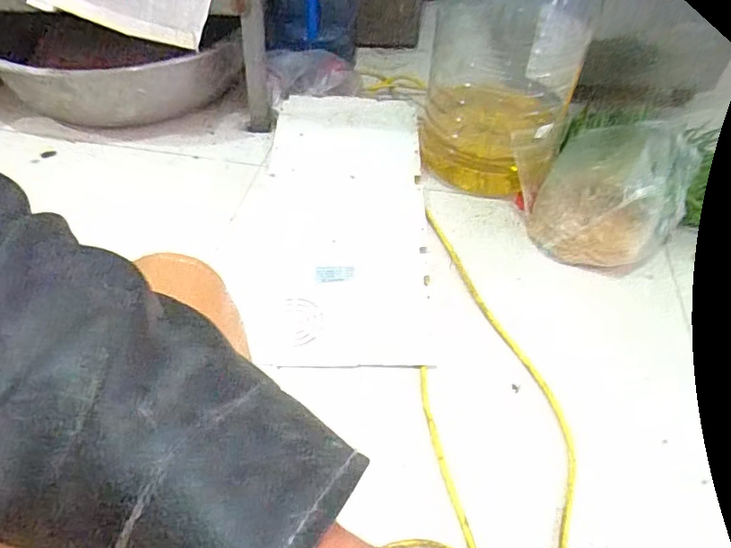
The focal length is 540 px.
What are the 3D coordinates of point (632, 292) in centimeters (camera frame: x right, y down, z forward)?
(43.6, 3.0, 88.9)

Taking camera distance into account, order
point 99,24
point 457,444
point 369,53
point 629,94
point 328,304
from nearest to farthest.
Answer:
point 457,444, point 328,304, point 99,24, point 629,94, point 369,53

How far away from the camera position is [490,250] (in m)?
1.00

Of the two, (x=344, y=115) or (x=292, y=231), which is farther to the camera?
(x=344, y=115)

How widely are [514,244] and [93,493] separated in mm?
911

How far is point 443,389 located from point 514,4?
2.012 feet

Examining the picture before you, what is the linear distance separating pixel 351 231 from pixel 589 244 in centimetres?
41.1

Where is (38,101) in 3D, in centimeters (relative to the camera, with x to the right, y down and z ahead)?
(-71.6, -37.7, 118.9)

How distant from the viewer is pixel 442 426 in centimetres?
77.0

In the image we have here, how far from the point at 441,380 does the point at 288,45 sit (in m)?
1.00

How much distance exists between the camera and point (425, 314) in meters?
0.87

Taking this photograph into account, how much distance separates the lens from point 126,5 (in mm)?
1065

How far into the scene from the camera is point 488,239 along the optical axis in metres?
1.01

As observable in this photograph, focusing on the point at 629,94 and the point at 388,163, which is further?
the point at 629,94

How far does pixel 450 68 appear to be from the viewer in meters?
1.03

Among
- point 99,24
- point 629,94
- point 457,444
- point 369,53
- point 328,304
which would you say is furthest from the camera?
point 369,53

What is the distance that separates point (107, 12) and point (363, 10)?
642 mm

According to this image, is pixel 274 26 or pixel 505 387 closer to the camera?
pixel 505 387

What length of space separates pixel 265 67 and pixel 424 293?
0.69m

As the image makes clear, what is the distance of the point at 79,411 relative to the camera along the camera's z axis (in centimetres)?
17.4

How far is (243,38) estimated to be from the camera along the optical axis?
3.855ft

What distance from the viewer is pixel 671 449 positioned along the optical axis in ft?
2.32

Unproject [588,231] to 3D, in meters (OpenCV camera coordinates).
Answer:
(0.360, -0.069, 0.879)
